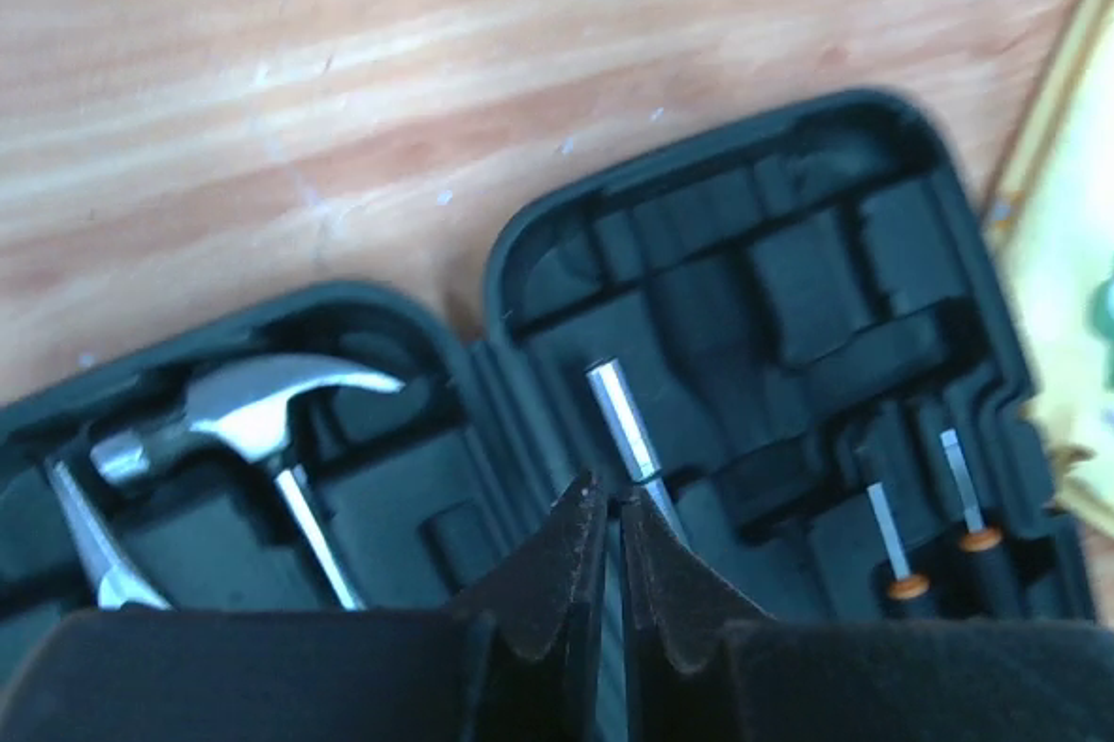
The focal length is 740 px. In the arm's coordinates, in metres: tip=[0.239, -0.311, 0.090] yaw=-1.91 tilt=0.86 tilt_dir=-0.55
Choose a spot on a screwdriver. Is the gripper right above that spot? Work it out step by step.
Screwdriver: pixel (982, 547)
Spot straight below the gripper: (569, 469)
Gap right in the image ≈ 0.135 m
Gap up in the image ≈ -0.027 m
Image right, in the arm's axes = (cos(yaw), sin(yaw)) = (cos(-1.91), sin(-1.91)) = (-0.333, -0.943)
Image up, in the arm's axes = (-sin(yaw), cos(yaw)) = (0.943, -0.333)
Move = gap right × image right + gap up × image up = 0.135 × (-0.333, -0.943) + (-0.027) × (0.943, -0.333) = (-0.070, -0.118) m
Target = tip + move = (0.239, -0.311) + (-0.070, -0.118) = (0.169, -0.429) m
Length of the move = √((-0.070)² + (-0.118)²) = 0.137 m
Lined up (within 0.02 m)? 0.137 ≥ 0.02, so no
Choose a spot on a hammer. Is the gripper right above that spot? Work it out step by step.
Hammer: pixel (236, 409)
Spot straight below the gripper: (569, 469)
Gap right in the image ≈ -0.084 m
Gap up in the image ≈ 0.015 m
Image right, in the arm's axes = (cos(yaw), sin(yaw)) = (cos(-1.91), sin(-1.91)) = (-0.333, -0.943)
Image up, in the arm's axes = (-sin(yaw), cos(yaw)) = (0.943, -0.333)
Move = gap right × image right + gap up × image up = -0.084 × (-0.333, -0.943) + 0.015 × (0.943, -0.333) = (0.042, 0.074) m
Target = tip + move = (0.239, -0.311) + (0.042, 0.074) = (0.281, -0.237) m
Length of the move = √(0.042² + 0.074²) = 0.085 m
Lined up (within 0.02 m)? 0.085 ≥ 0.02, so no
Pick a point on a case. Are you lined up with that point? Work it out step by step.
Case: pixel (781, 270)
Spot straight below the gripper: (569, 469)
Gap right in the image ≈ 0.059 m
Gap up in the image ≈ 0.057 m
Image right, in the arm's axes = (cos(yaw), sin(yaw)) = (cos(-1.91), sin(-1.91)) = (-0.333, -0.943)
Image up, in the arm's axes = (-sin(yaw), cos(yaw)) = (0.943, -0.333)
Move = gap right × image right + gap up × image up = 0.059 × (-0.333, -0.943) + 0.057 × (0.943, -0.333) = (0.034, -0.075) m
Target = tip + move = (0.239, -0.311) + (0.034, -0.075) = (0.273, -0.386) m
Length of the move = √(0.034² + (-0.075)²) = 0.082 m
Lined up (within 0.02 m)? 0.082 ≥ 0.02, so no
